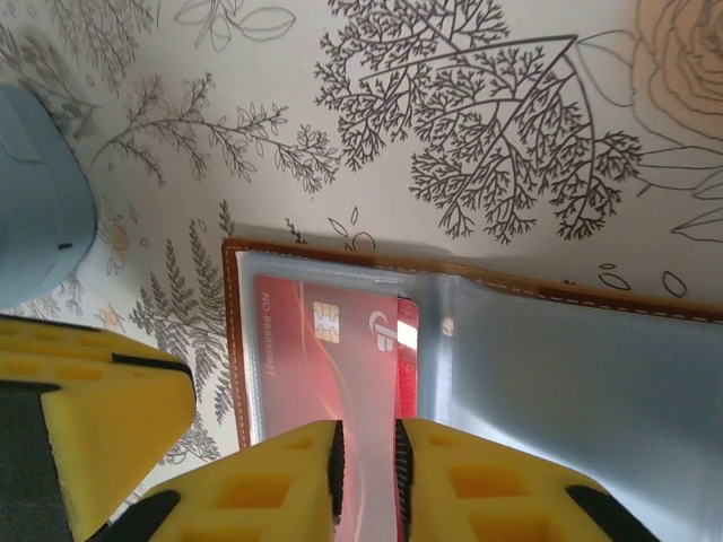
The gap between the jaw tips and the red credit card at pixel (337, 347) is about 3 centimeters.
